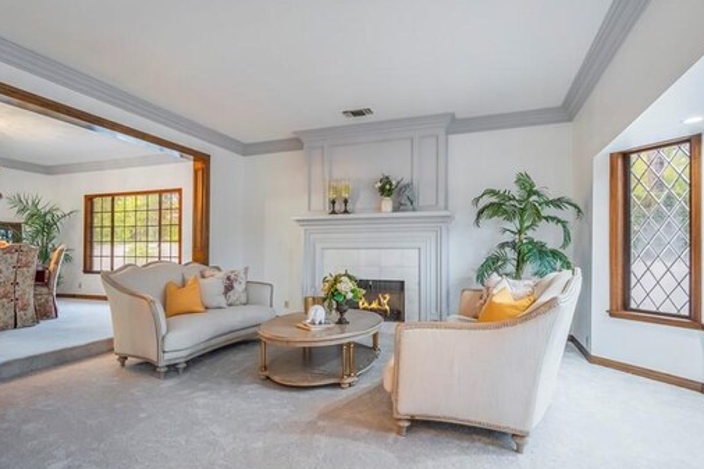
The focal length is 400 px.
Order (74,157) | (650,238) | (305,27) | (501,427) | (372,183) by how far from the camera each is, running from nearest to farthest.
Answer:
(501,427), (305,27), (650,238), (372,183), (74,157)

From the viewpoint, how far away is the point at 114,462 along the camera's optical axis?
1895 mm

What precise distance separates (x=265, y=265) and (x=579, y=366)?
13.5 ft

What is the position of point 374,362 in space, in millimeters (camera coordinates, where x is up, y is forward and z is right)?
(-1159, 3542, 204)

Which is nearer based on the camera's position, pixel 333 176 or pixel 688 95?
pixel 688 95

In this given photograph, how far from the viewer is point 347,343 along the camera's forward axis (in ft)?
9.79

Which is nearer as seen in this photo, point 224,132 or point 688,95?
point 688,95

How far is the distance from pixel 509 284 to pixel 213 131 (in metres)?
4.16

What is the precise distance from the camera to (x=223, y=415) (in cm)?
245

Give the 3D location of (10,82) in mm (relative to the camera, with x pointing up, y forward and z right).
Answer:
(1244, 3254, -2816)

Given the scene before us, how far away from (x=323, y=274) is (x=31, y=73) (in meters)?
3.55

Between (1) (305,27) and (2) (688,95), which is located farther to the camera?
(1) (305,27)

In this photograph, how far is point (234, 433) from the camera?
7.25ft

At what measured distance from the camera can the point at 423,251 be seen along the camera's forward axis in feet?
15.8

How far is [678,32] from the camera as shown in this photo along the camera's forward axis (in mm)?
2138

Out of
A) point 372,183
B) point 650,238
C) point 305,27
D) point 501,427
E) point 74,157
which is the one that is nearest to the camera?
point 501,427

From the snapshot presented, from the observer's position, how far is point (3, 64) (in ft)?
9.97

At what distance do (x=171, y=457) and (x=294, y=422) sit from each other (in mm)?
691

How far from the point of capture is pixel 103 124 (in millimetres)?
4084

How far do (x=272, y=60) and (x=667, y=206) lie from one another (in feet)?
11.4

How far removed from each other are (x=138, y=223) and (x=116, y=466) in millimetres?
6154

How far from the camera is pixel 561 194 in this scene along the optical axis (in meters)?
4.55

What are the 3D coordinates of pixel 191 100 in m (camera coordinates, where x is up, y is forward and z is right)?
(1.41, 4.23, -1.71)
